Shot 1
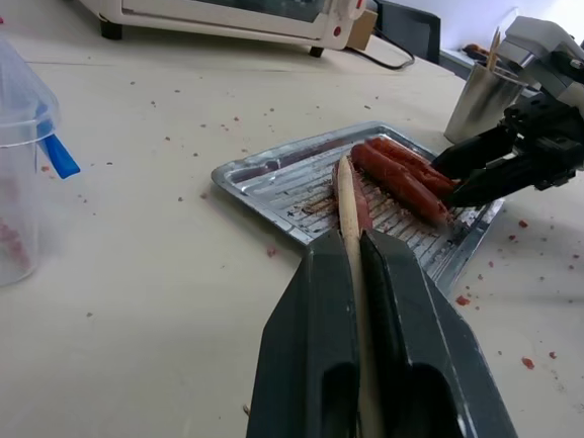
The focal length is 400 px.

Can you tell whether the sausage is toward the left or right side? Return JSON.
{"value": "right"}
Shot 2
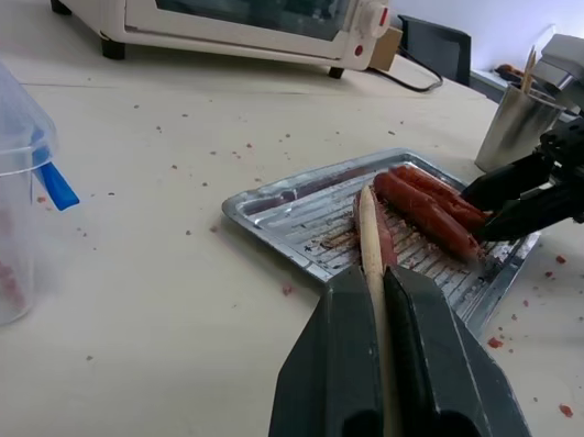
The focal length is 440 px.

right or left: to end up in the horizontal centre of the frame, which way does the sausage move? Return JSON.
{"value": "left"}
